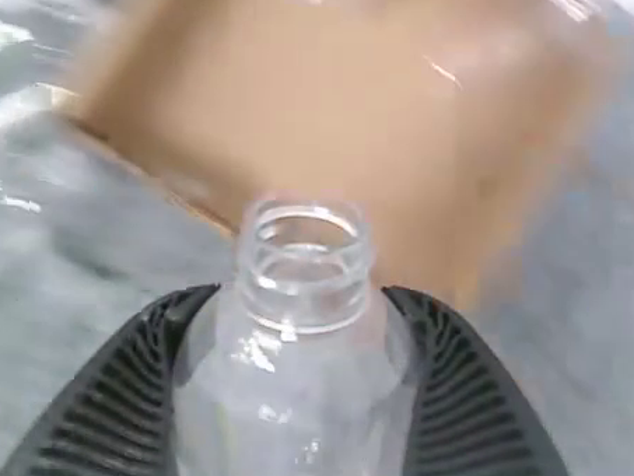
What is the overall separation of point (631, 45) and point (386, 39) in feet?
0.394

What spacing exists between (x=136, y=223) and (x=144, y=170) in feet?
0.077

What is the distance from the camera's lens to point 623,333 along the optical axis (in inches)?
11.44

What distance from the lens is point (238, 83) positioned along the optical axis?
27.6cm

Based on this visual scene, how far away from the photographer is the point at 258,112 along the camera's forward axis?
0.277m

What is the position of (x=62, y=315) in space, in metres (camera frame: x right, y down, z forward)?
(-0.100, 0.030, 0.254)

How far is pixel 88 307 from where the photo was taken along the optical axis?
0.839 ft

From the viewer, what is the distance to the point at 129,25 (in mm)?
247

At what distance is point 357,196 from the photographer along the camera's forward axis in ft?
0.926

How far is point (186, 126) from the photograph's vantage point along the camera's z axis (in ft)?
0.894

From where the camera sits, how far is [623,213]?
292mm

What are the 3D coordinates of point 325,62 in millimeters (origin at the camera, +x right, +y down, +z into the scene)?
(4, -79, 281)

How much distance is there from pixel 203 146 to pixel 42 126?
0.063 metres

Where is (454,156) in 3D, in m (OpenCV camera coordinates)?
(0.063, -0.038, 0.288)

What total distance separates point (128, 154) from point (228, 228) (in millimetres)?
53

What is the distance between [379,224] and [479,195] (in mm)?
49

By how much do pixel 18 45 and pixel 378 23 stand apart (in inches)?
5.96

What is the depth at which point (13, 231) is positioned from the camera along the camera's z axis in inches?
9.85
